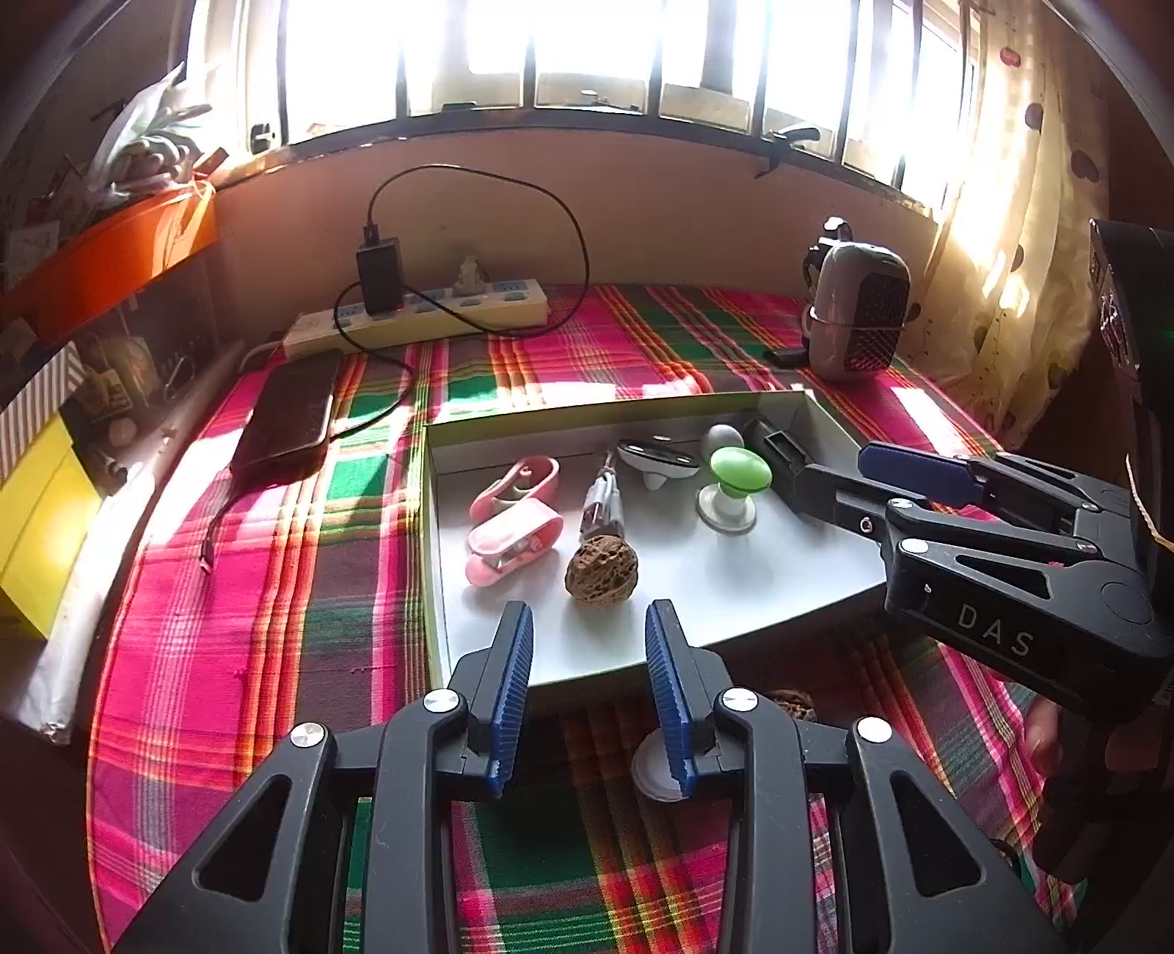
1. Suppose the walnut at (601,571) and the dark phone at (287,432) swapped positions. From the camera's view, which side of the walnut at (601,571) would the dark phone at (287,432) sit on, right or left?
right
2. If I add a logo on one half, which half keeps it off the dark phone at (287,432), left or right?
right
